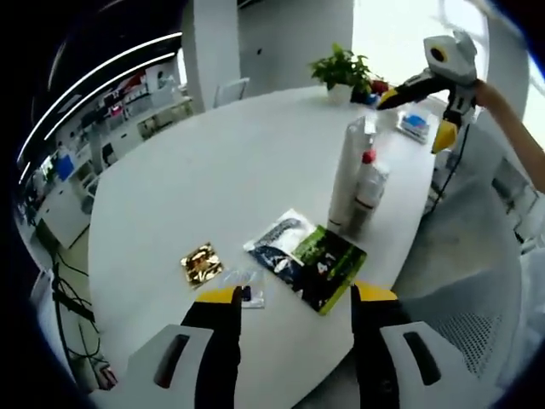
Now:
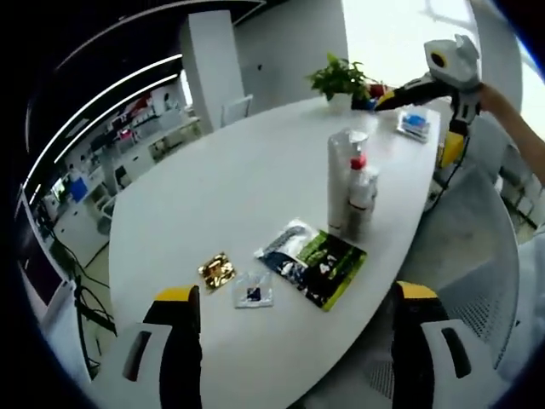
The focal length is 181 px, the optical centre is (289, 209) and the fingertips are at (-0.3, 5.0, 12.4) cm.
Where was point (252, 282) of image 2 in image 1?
[241, 279]
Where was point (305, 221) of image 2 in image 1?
[300, 213]
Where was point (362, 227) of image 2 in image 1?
[364, 225]
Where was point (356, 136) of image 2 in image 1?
[368, 128]
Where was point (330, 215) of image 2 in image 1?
[333, 210]
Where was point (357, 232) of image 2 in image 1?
[358, 230]
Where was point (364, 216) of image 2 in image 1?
[369, 215]
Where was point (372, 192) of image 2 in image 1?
[381, 191]
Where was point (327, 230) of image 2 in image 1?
[326, 225]
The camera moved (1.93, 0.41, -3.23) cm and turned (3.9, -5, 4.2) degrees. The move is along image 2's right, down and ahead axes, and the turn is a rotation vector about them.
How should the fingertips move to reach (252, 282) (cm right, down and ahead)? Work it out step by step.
Same point in image 1: (241, 279)
Lens distortion: small
With the camera's turn undone = (241, 279) rotated by (-3.9, 5, -4.2) degrees = (262, 295)
Parallax in y = 295 - 282 = 13 px
Pixels from centre = 295 - 209 = 86 px
Depth = (focal length * move down - pixels from centre * move ahead) / parallax = (181 * 0.41 - 86 * (-3.23)) / 13 = (74.21 - (-277.78)) / 13 = 351.99 / 13 = 27.1 cm
Right of the camera ≈ -6.0 cm
Down from the camera ≈ 11.8 cm
From the fingertips = (right, down, depth) - fingertips = (-6.0, 11.8, 27.1) - (-0.3, 5.0, 12.4) = (-5.7, 6.8, 14.7) cm
Between the fingers? no
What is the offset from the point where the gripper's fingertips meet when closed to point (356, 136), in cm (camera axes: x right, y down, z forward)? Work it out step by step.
Same point in image 1: (368, 128)
Lens distortion: too large to triangulate
Depth ≈ 23.9 cm
Right of the camera ≈ 9.9 cm
Down from the camera ≈ -10.8 cm
From the fingertips = (right, down, depth) - fingertips = (9.9, -10.8, 23.9) - (-0.3, 5.0, 12.4) = (10.2, -15.8, 11.5) cm
Between the fingers? no
